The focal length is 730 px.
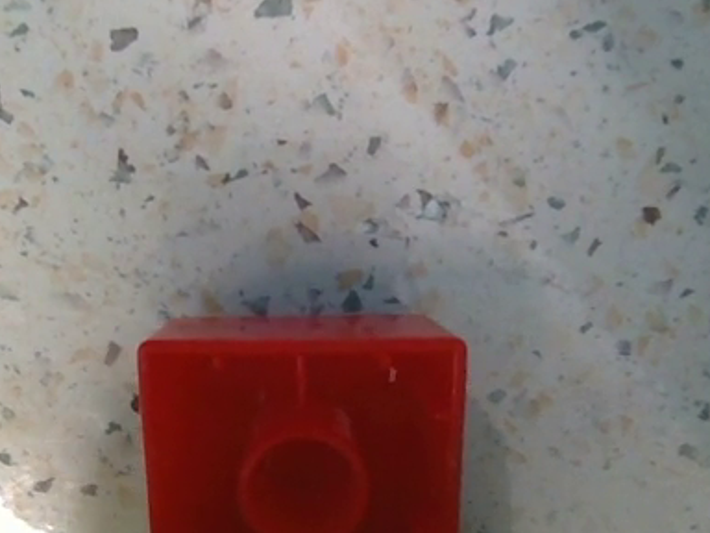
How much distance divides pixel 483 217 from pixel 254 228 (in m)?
0.03

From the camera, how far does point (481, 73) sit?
0.09m

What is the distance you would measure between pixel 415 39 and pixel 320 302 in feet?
0.11

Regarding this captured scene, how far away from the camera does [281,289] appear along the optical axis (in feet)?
0.30

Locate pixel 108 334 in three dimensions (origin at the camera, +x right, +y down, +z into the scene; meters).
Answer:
(-0.031, 0.009, 0.090)

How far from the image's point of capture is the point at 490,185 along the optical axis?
94 mm

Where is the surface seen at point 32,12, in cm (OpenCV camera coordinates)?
(-3.9, -3.1, 8.7)

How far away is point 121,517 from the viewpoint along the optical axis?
91 mm

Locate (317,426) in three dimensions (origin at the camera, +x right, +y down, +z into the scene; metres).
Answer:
(-0.004, 0.015, 0.066)

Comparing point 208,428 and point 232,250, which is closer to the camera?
point 208,428

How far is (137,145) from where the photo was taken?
8.9 centimetres

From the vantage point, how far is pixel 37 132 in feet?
0.29

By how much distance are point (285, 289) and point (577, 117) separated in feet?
0.14

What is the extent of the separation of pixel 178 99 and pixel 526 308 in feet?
0.17

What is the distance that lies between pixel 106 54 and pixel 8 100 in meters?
0.01

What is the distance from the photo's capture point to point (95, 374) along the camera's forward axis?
9.0cm

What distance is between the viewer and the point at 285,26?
0.09 meters

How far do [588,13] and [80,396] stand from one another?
8.0cm

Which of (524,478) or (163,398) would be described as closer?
(163,398)

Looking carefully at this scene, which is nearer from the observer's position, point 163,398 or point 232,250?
point 163,398

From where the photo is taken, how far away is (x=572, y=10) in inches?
3.70
